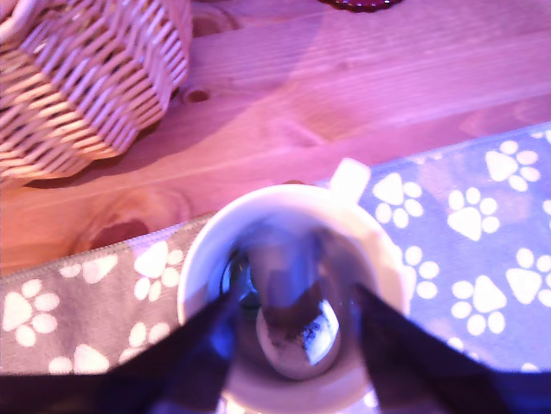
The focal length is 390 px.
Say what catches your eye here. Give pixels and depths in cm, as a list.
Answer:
- coffee capsule (298, 337): 15.6 cm

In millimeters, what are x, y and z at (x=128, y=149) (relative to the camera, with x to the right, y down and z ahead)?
(-89, -35, 239)

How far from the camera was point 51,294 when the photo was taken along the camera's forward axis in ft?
0.684

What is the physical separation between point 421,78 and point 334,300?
0.172 metres

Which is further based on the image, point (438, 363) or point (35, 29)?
point (35, 29)

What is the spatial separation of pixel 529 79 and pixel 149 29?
24.1 centimetres

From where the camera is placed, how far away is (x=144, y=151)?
9.42 inches

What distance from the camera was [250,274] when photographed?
0.174 metres

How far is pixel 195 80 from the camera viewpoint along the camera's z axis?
0.254m

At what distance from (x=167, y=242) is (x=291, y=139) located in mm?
97

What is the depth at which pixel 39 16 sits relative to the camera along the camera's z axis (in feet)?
0.417

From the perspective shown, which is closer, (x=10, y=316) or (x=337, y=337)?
(x=337, y=337)

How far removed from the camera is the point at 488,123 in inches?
9.84

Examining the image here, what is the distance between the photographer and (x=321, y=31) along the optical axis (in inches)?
10.51

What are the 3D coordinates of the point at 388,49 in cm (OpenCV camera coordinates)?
(7.6, -10.6, 26.4)

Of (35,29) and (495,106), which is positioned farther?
(495,106)

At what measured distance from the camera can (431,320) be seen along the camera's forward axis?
0.703ft
